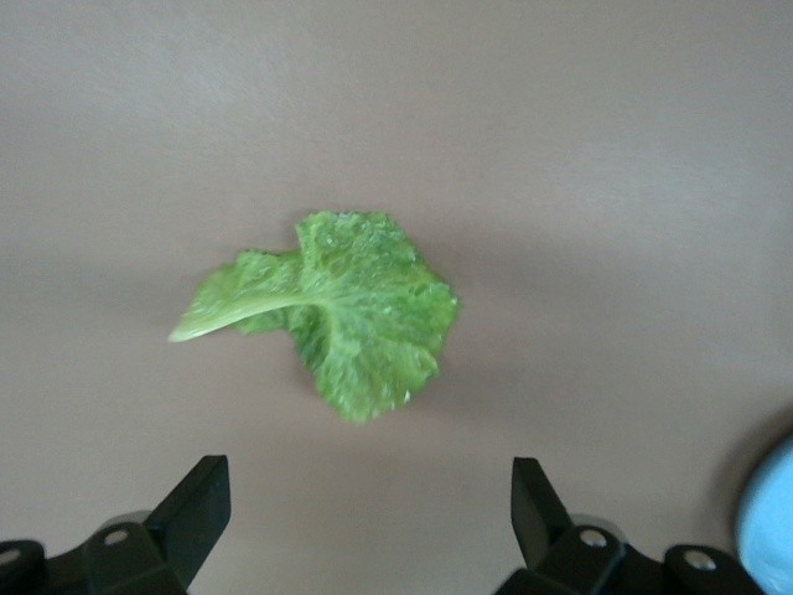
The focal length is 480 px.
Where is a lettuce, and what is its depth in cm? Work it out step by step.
Pixel: (367, 315)
Edges: (236, 258), (438, 350)
Size in pixels = √((438 - 236)² + (350 - 258)²) = 222 px
Actual size ≈ 14.2 cm
Depth = focal length · actual size / size in pixels = 480 · 14.2 / 222 = 30.7 cm
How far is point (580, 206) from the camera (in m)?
0.310
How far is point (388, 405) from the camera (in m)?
0.316
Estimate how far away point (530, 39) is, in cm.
27.9
